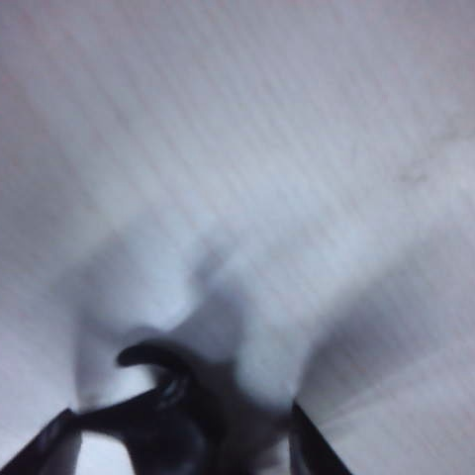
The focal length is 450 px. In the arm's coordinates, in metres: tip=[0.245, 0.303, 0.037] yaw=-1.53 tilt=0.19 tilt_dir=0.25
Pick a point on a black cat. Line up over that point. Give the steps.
Black cat: at (166, 416)
Where the gripper would land: (188, 407)
Offset right in the image ≈ -0.004 m
Offset up in the image ≈ -0.001 m
Image right, in the arm's axes = (cos(yaw), sin(yaw)) = (cos(-1.53), sin(-1.53)) = (0.041, -0.999)
Image up, in the arm's axes = (-sin(yaw), cos(yaw)) = (0.999, 0.041)
Move = offset right * image right + offset up * image up = -0.004 * (0.041, -0.999) + (-0.001) * (0.999, 0.041) = (-0.001, 0.004) m
New position = tip + move = (0.245, 0.303) + (-0.001, 0.004) = (0.244, 0.307) m
Length of the move = sqrt((-0.001)^2 + 0.004^2) = 0.004 m
Lined up before the move (within 0.02 m)? 0.004 < 0.02, so yes
